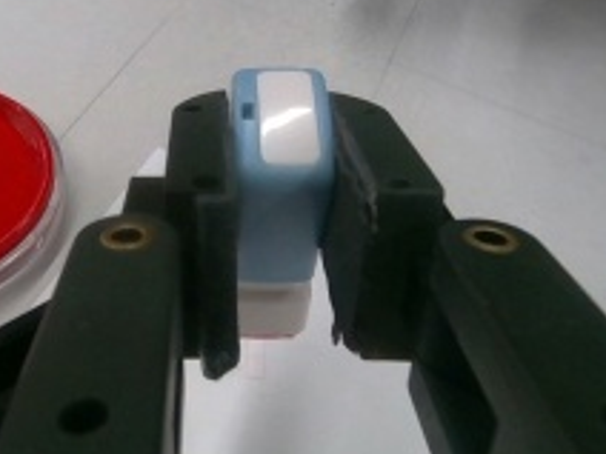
Comparing the spot at (518,38) with the spot at (227,309), the nearer to the camera is the spot at (227,309).
Out of the spot at (587,47) and the spot at (290,292), the one further from the camera is the spot at (587,47).
The camera sees the spot at (464,372) at a depth of 80 mm.
The spot at (124,227) is at a depth of 78 mm.
